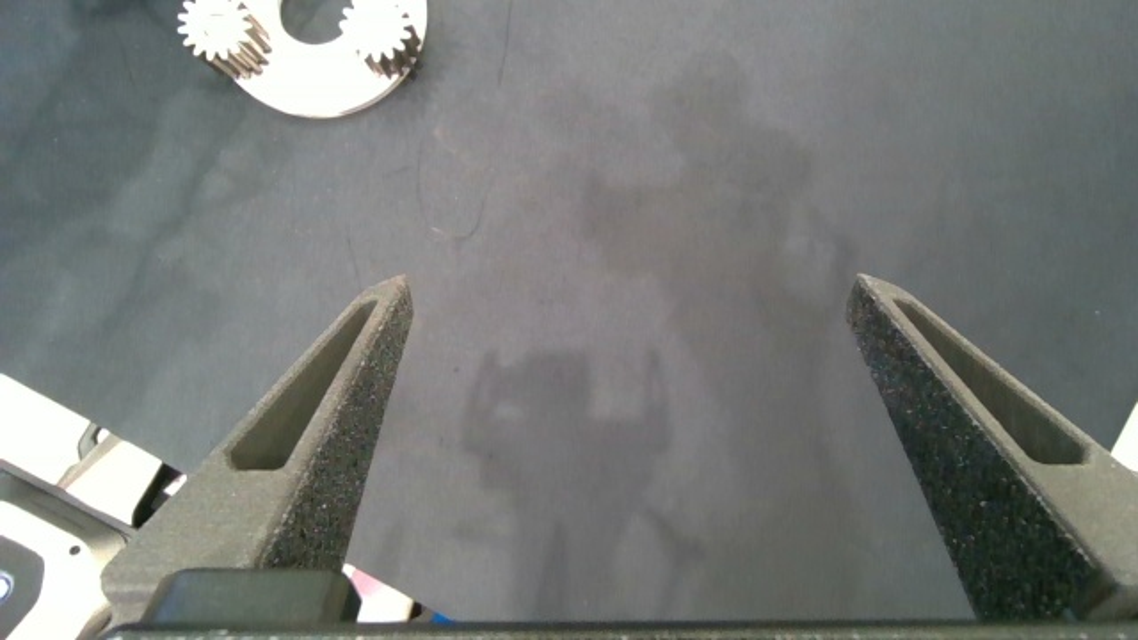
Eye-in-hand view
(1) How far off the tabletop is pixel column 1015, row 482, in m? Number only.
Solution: 0.30
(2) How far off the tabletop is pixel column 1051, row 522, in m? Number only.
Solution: 0.31
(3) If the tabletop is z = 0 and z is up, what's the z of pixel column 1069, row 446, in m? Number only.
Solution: 0.30
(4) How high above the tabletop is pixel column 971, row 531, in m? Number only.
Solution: 0.29
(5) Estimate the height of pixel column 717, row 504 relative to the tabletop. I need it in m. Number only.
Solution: 0.00
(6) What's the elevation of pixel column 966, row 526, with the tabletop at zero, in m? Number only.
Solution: 0.29
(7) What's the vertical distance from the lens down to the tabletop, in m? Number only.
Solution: 0.38
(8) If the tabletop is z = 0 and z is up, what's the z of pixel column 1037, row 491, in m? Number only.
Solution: 0.31
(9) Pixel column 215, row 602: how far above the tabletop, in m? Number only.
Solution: 0.31
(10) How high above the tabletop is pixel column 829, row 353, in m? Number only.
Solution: 0.00
